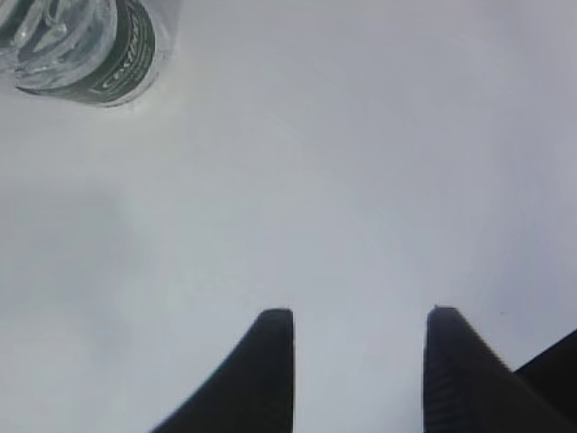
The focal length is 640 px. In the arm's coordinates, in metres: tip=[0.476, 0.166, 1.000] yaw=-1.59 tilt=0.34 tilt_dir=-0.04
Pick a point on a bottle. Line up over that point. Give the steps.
Bottle: at (24, 5)
Going straight down, the gripper lands at: (350, 231)
Error right in the image ≈ -0.109 m
Error up in the image ≈ 0.086 m
Image right, in the arm's axes = (cos(yaw), sin(yaw)) = (cos(-1.59), sin(-1.59)) = (-0.019, -1.000)
Image up, in the arm's axes = (-sin(yaw), cos(yaw)) = (1.000, -0.019)
Move = error right × image right + error up × image up = -0.109 × (-0.019, -1.000) + 0.086 × (1.000, -0.019) = (0.088, 0.107) m
Goal = tip + move = (0.476, 0.166) + (0.088, 0.107) = (0.564, 0.273) m
Length of the move = √(0.088² + 0.107²) = 0.139 m
Lined up already (within 0.02 m)? 0.139 ≥ 0.02, so no
